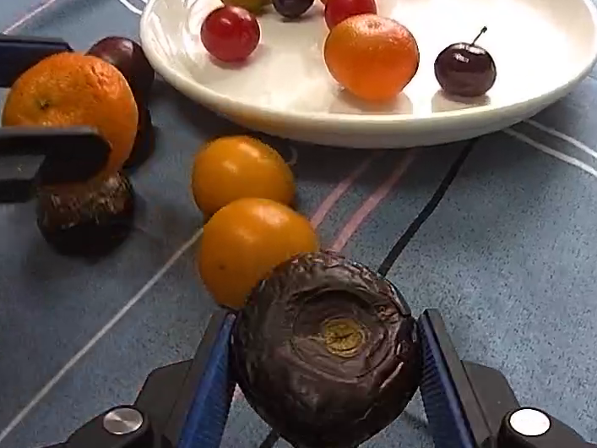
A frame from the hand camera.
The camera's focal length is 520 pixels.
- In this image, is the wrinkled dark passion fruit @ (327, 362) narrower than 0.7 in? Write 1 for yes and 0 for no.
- 0
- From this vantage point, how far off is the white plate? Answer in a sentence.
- The camera is separated from the white plate by 10.8 in.
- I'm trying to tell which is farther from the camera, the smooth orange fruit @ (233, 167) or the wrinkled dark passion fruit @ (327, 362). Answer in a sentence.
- Of the pair the smooth orange fruit @ (233, 167) and the wrinkled dark passion fruit @ (327, 362), the one farther out is the smooth orange fruit.
